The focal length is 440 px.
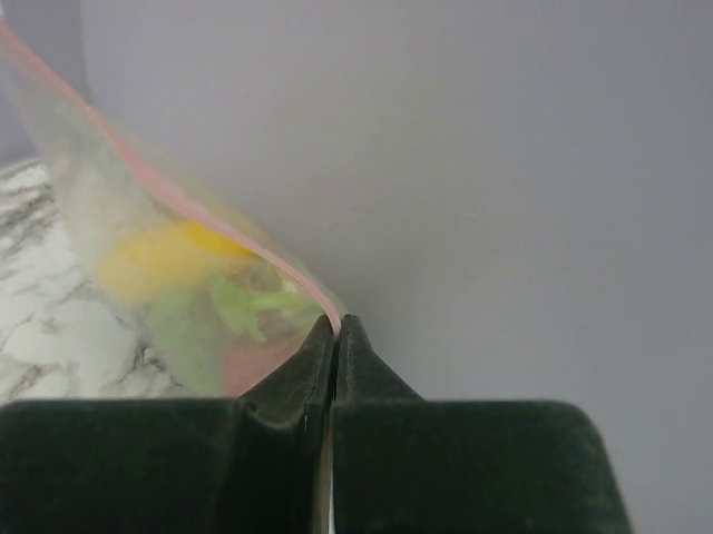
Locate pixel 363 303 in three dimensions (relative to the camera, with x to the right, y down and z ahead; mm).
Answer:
(4, 31, 403)

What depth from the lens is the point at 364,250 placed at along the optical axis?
1.194ft

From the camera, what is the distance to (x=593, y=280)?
26.8cm

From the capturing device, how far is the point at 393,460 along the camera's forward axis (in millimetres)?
31

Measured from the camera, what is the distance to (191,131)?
1.326 feet

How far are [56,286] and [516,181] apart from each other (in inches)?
16.48

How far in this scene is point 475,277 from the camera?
1.040 feet

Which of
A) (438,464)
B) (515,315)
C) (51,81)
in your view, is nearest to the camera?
(438,464)

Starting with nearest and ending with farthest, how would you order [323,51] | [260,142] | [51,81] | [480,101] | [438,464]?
[438,464] < [480,101] < [323,51] < [260,142] < [51,81]

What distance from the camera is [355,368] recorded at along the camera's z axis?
0.10 metres

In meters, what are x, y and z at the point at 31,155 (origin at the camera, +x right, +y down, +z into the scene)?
(-0.353, -0.123, 0.466)

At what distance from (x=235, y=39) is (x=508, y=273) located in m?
0.26

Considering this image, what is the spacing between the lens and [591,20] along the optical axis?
0.20 metres

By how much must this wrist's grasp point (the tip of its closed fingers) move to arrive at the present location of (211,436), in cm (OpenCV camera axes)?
(-0.5, -0.7, -11.6)

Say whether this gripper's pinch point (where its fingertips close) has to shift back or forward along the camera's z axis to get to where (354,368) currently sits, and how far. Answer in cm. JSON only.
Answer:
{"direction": "back", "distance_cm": 5.3}

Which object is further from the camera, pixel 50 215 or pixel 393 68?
pixel 50 215

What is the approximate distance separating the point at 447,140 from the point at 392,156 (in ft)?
0.14

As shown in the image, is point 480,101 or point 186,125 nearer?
point 480,101

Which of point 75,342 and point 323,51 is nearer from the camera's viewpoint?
point 323,51

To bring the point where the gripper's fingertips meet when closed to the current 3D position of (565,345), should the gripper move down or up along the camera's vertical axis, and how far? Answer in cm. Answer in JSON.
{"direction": "down", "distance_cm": 3.4}

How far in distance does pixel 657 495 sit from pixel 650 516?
0.03 meters

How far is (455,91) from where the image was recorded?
250mm

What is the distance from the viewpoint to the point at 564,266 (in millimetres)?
273

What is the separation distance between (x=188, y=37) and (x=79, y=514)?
1.265 ft

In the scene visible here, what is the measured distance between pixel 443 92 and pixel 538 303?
0.15 metres

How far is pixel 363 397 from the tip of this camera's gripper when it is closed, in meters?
0.07

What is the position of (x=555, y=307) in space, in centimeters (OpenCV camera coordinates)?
(13.2, 2.6, 29.3)
